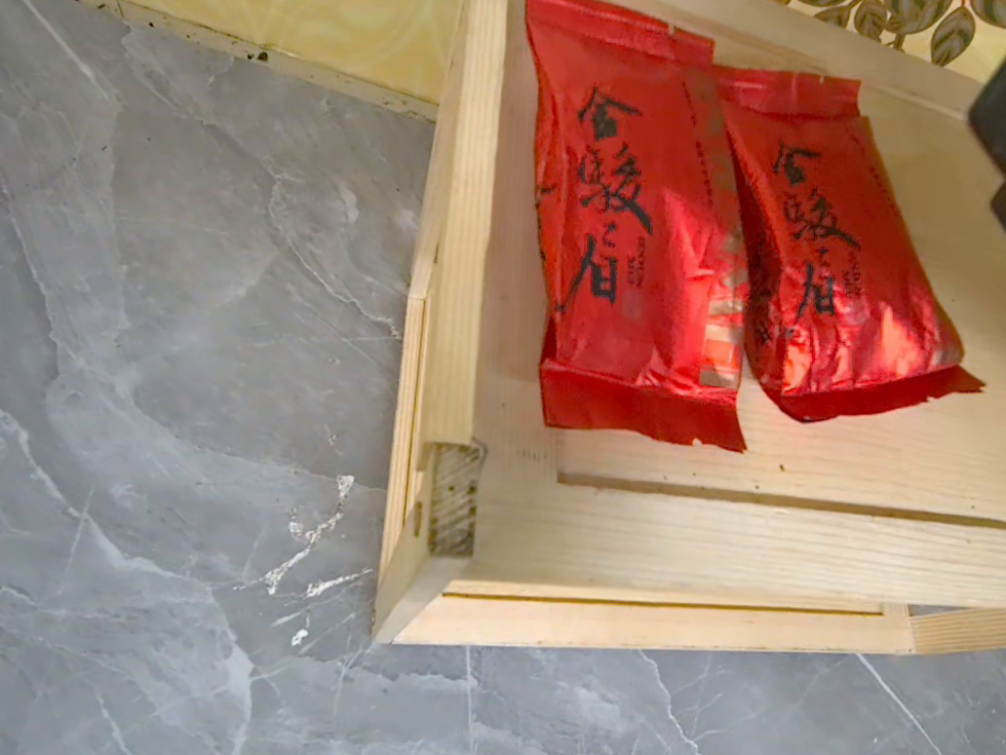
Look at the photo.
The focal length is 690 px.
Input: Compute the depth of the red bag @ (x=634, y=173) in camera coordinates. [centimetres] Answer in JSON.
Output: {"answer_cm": 15.3}
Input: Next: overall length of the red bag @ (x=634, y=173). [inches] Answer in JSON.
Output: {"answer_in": 4.1}
